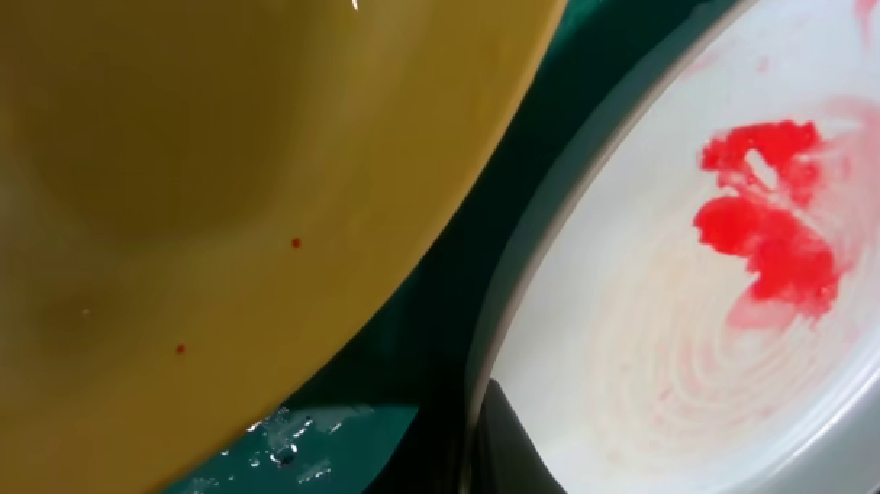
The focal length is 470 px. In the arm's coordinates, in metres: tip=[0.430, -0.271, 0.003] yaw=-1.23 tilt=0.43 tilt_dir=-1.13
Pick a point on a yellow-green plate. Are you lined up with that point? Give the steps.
Yellow-green plate: pixel (255, 116)
Going straight down, the gripper lands at: (457, 395)
Offset right in the image: about -0.029 m
Offset up in the image: about 0.058 m
Image right, in the arm's axes = (cos(yaw), sin(yaw)) = (cos(-1.23), sin(-1.23)) = (0.334, -0.942)
Image up, in the arm's axes = (-sin(yaw), cos(yaw)) = (0.942, 0.334)
Move = offset right * image right + offset up * image up = -0.029 * (0.334, -0.942) + 0.058 * (0.942, 0.334) = (0.045, 0.047) m
Goal = tip + move = (0.430, -0.271) + (0.045, 0.047) = (0.475, -0.224) m
Length of the move = sqrt(0.045^2 + 0.047^2) = 0.065 m
Lined up (within 0.02 m)? 0.065 >= 0.02, so no
